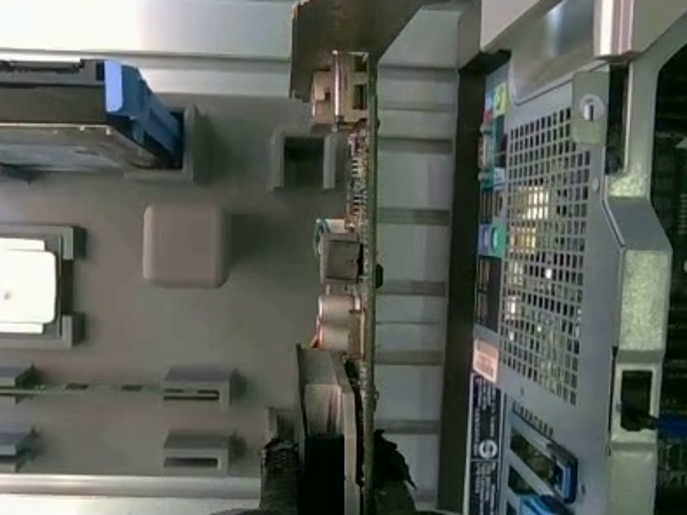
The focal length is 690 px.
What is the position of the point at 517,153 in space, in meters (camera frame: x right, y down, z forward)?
(0.079, -0.047, 0.319)

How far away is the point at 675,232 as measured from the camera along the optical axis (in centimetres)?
38.0

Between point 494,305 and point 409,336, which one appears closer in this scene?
point 494,305

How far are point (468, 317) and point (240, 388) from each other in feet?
0.427

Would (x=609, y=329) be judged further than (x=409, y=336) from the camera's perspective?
No

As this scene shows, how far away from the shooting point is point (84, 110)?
21.6cm

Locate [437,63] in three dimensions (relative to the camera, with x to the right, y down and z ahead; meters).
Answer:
(0.051, -0.107, 0.382)

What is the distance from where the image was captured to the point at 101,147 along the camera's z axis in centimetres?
25.6

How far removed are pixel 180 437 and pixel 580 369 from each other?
0.217m

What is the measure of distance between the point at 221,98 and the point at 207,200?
0.184 ft

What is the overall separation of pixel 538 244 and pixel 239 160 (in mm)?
164

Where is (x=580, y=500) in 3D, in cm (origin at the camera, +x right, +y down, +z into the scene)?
(8.2, 8.5, 24.2)

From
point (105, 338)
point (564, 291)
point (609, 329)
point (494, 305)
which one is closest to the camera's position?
point (609, 329)

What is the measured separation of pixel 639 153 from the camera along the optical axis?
23.7 centimetres

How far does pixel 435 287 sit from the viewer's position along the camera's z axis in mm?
387

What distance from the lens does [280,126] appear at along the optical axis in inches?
14.60

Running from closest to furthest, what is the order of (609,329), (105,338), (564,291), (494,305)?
(609,329)
(564,291)
(494,305)
(105,338)

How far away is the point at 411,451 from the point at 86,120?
0.261m

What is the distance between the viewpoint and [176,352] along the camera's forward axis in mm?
370

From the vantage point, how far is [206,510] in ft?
1.246

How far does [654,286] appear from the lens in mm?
223

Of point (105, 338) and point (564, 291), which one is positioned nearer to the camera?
point (564, 291)

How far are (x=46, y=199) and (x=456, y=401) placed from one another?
0.809 ft
